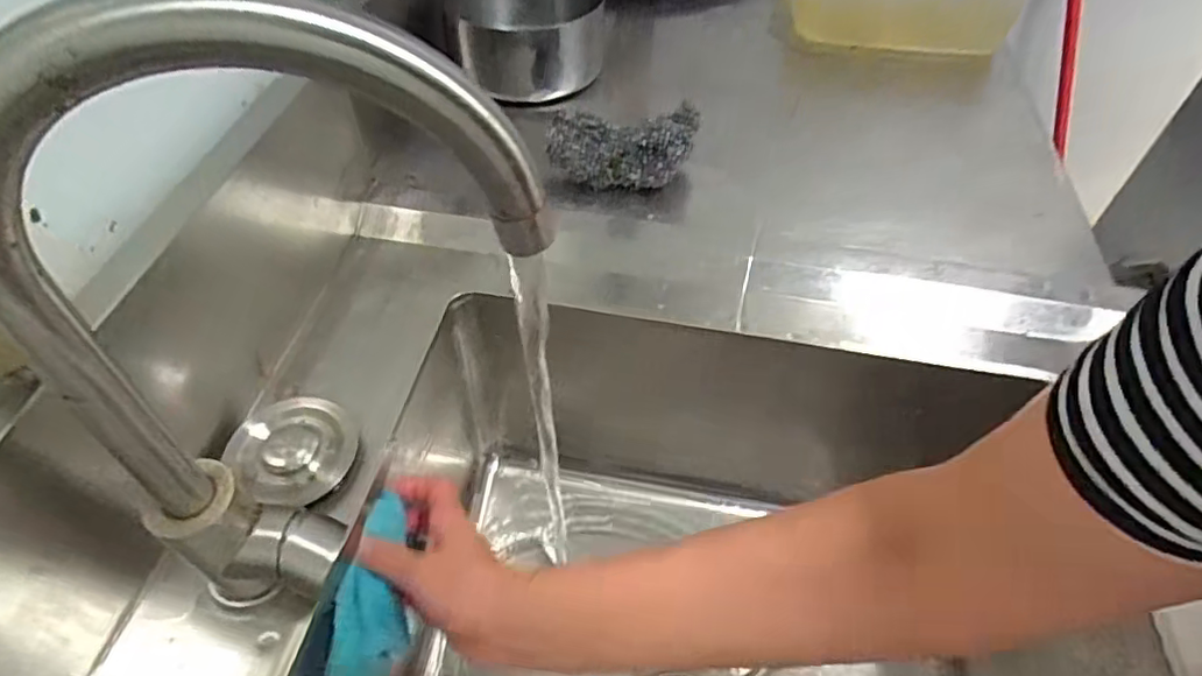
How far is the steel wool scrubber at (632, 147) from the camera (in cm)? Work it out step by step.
Edges: (545, 152), (694, 143)
Real span: about 14.2 cm
Span in pixels = sqrt((694 - 545)^2 + (152 - 143)^2) = 149 px
Focal length: about 670 px
Depth = focal length * real span / span in pixels = 670 * 14.2 / 149 = 63.9 cm
